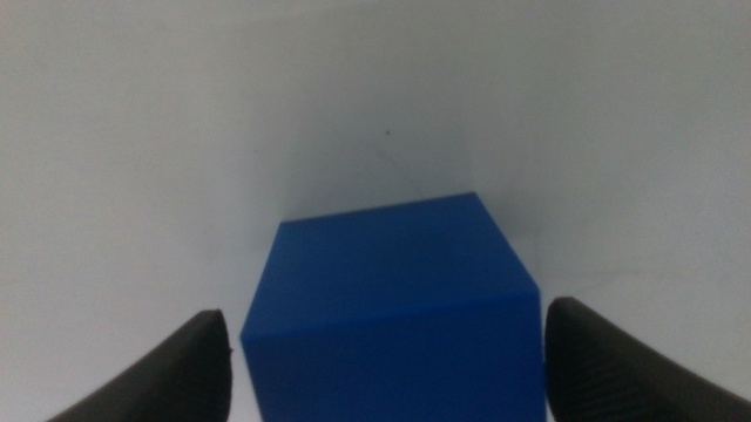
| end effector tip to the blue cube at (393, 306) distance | 0.03 m. |
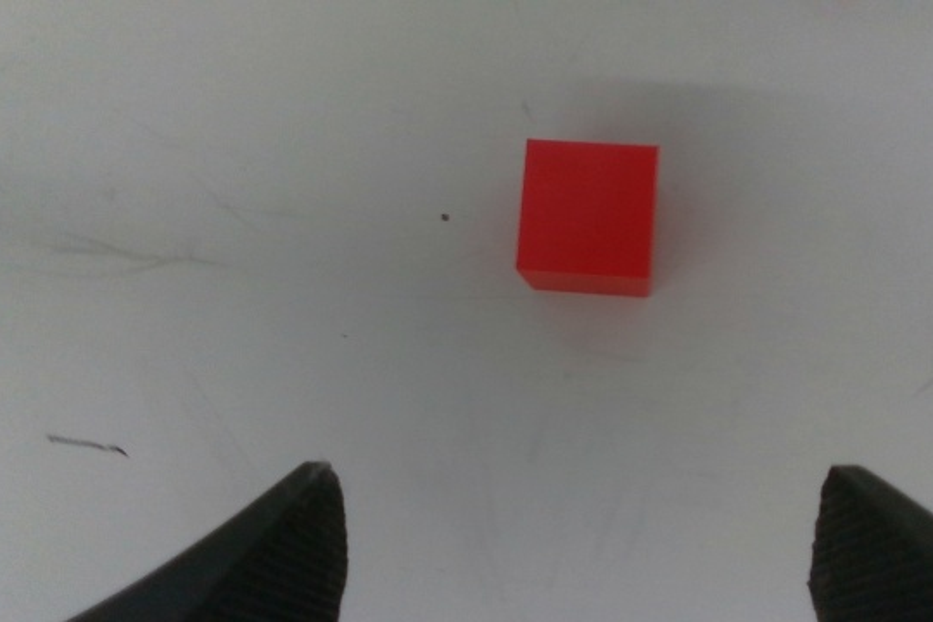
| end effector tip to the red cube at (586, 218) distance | 0.17 m. |
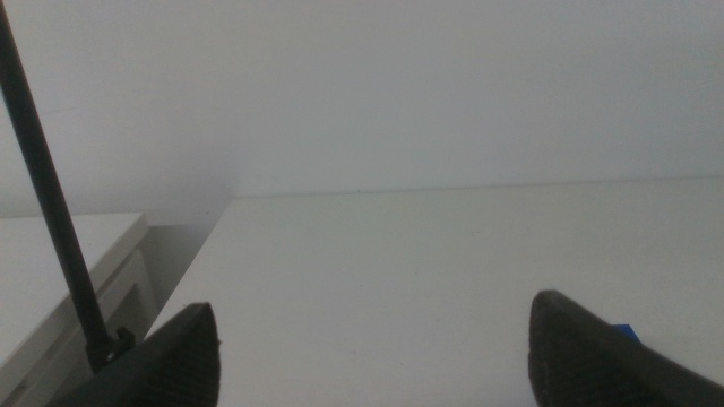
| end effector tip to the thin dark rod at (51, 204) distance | 0.41 m. |
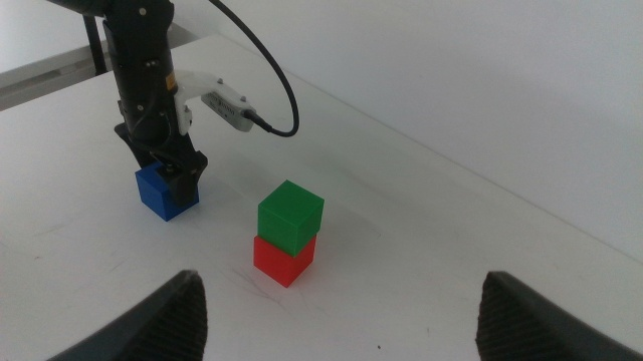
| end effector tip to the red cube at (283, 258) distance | 0.36 m. |
